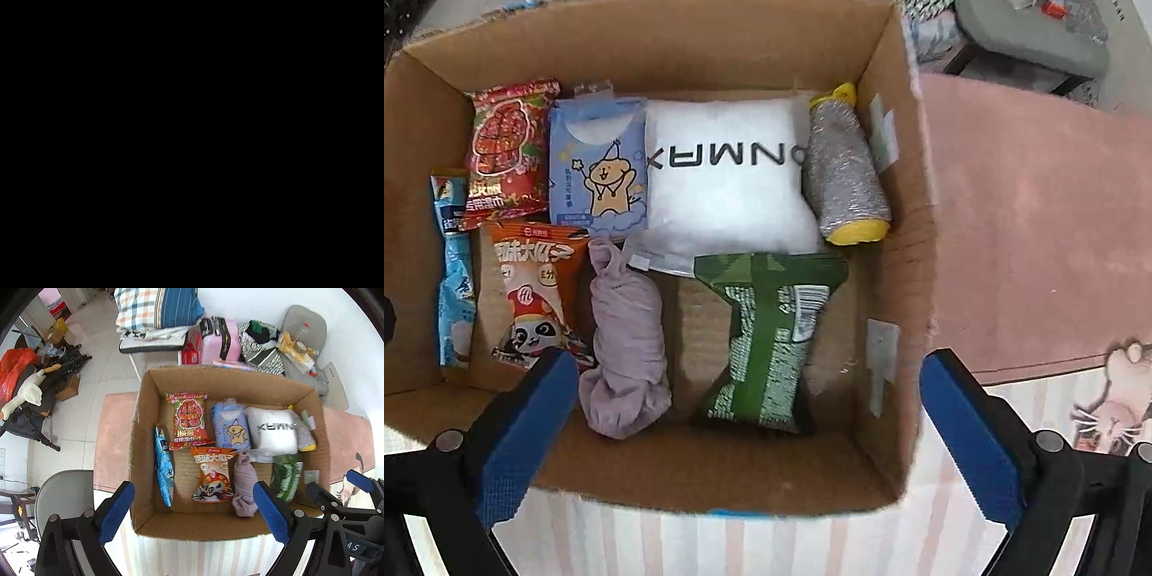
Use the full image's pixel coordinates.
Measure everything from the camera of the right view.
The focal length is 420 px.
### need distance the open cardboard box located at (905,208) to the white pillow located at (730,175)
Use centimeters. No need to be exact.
about 9 cm

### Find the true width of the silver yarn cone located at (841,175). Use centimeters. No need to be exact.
about 4 cm

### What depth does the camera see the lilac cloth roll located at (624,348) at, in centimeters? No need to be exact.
about 23 cm

